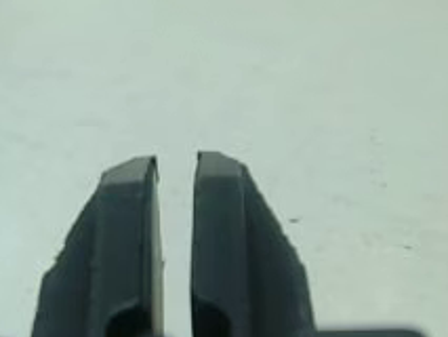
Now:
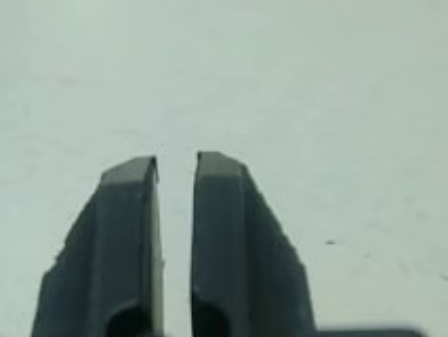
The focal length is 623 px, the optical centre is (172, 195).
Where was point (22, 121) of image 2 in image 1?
out of view
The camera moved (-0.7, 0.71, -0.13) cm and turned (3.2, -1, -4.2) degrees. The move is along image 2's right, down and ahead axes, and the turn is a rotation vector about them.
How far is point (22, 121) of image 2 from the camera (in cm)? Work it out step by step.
Match in image 1: out of view, so can't triangulate
Estimated depth ≈ 24.0 cm
